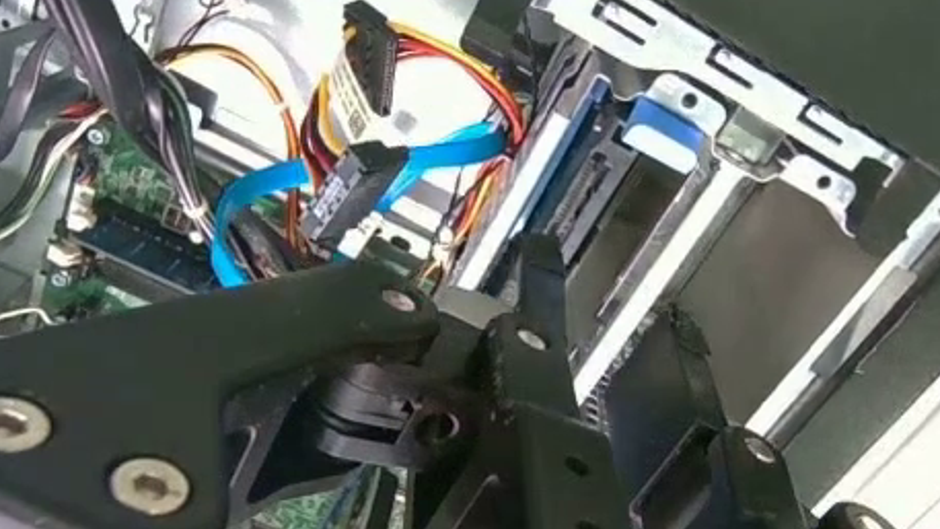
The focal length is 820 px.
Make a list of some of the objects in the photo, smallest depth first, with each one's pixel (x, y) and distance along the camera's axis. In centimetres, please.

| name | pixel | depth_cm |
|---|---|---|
| green circuit board | [124, 173] | 33.2 |
| green circuit board | [66, 297] | 36.0 |

